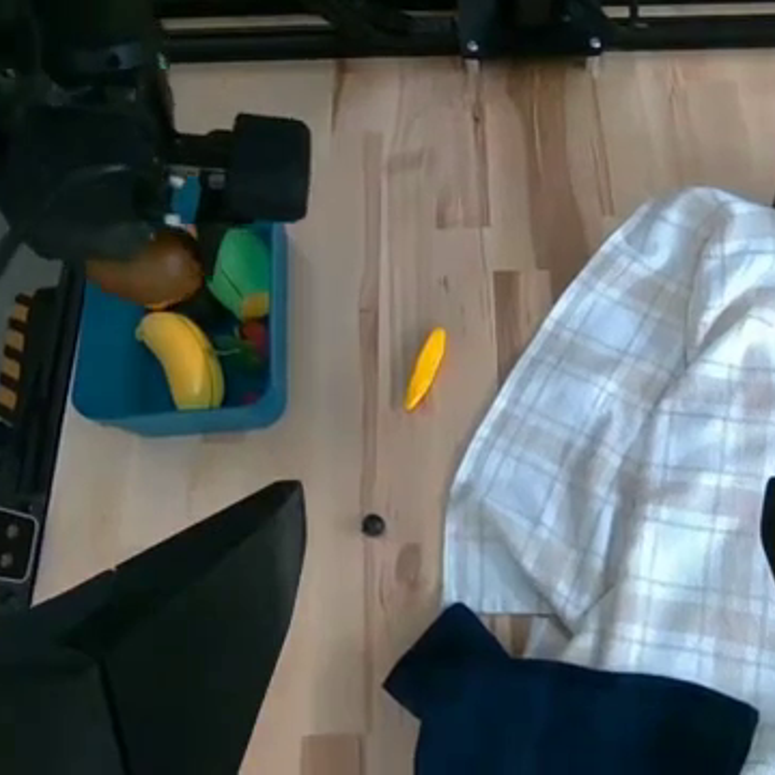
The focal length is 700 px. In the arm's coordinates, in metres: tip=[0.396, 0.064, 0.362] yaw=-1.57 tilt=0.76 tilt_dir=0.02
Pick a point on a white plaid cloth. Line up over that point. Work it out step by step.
White plaid cloth: pixel (689, 386)
Going straight down, the gripper lands at: (502, 637)
Gap right in the picture ≈ 0.133 m
Gap up in the picture ≈ 0.165 m
Picture right, in the arm's axes = (cos(yaw), sin(yaw)) = (cos(-1.57), sin(-1.57)) = (0.001, -1.000)
Picture up, in the arm's axes = (-sin(yaw), cos(yaw)) = (1.000, 0.001)
Move = gap right · picture right + gap up · picture up = 0.133 · (0.001, -1.000) + 0.165 · (1.000, 0.001) = (0.165, -0.133) m
New position = tip + move = (0.396, 0.064) + (0.165, -0.133) = (0.561, -0.069) m
Length of the move = √(0.165² + (-0.133)²) = 0.212 m
Lined up to begin with (within 0.02 m)? 0.212 ≥ 0.02, so no
